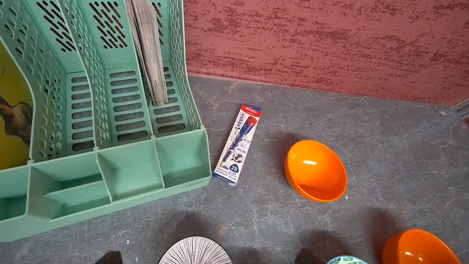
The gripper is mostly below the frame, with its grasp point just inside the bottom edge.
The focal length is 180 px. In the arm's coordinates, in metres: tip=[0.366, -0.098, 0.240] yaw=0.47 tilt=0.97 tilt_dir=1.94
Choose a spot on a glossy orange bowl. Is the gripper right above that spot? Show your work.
Glossy orange bowl: at (314, 166)
Going straight down, the gripper lands at: (190, 259)
Error right in the image ≈ 0.245 m
Error up in the image ≈ 0.153 m
Image right, in the arm's axes = (cos(yaw), sin(yaw)) = (cos(0.47), sin(0.47)) = (0.892, 0.453)
Image up, in the arm's axes = (-sin(yaw), cos(yaw)) = (-0.453, 0.892)
Move = error right * image right + error up * image up = 0.245 * (0.892, 0.453) + 0.153 * (-0.453, 0.892) = (0.149, 0.247) m
Goal = tip + move = (0.366, -0.098) + (0.149, 0.247) = (0.515, 0.149) m
Distance to move = sqrt(0.149^2 + 0.247^2) = 0.288 m
Lined up (within 0.02 m)? 0.288 >= 0.02, so no
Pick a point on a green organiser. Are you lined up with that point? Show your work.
Green organiser: at (120, 153)
Going straight down, the gripper lands at: (190, 259)
Error right in the image ≈ -0.113 m
Error up in the image ≈ 0.134 m
Image right, in the arm's axes = (cos(yaw), sin(yaw)) = (cos(0.47), sin(0.47)) = (0.892, 0.453)
Image up, in the arm's axes = (-sin(yaw), cos(yaw)) = (-0.453, 0.892)
Move = error right * image right + error up * image up = -0.113 * (0.892, 0.453) + 0.134 * (-0.453, 0.892) = (-0.161, 0.068) m
Goal = tip + move = (0.366, -0.098) + (-0.161, 0.068) = (0.205, -0.030) m
Distance to move = sqrt((-0.161)^2 + 0.068^2) = 0.175 m
Lined up (within 0.02 m)? 0.175 >= 0.02, so no
